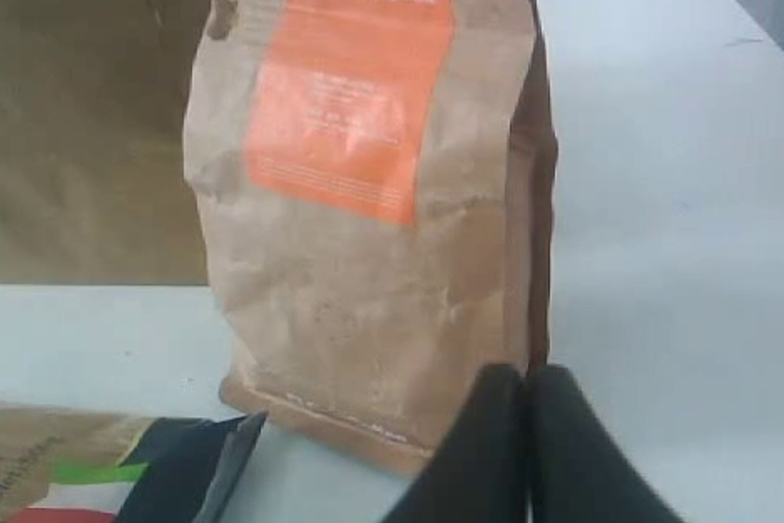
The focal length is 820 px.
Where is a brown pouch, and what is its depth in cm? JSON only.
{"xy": [371, 142], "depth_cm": 26.5}
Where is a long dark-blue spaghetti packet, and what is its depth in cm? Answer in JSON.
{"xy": [101, 503], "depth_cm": 29.7}
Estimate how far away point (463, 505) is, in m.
0.079
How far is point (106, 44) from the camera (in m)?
0.348
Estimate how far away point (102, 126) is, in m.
0.373
